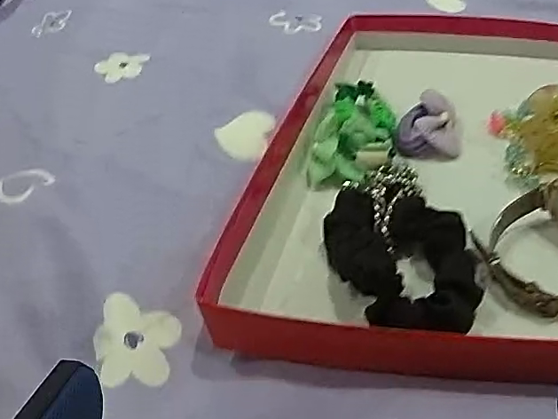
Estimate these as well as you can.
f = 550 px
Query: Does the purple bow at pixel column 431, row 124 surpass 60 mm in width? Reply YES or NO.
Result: NO.
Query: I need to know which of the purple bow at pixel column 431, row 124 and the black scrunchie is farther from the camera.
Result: purple bow
